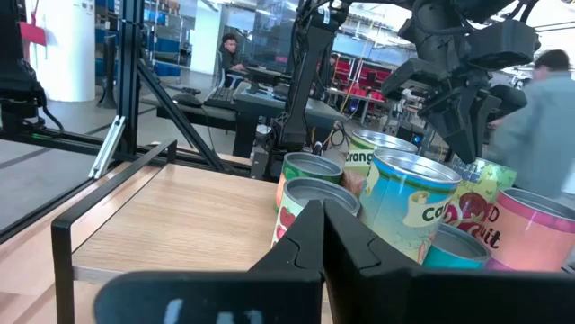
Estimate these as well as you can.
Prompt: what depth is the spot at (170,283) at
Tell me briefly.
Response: Around 3.5 centimeters.

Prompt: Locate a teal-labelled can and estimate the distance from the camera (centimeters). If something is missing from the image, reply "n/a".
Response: (404,202), 21.0 centimeters

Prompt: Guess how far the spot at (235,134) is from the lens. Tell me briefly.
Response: 118.2 centimeters, roughly.

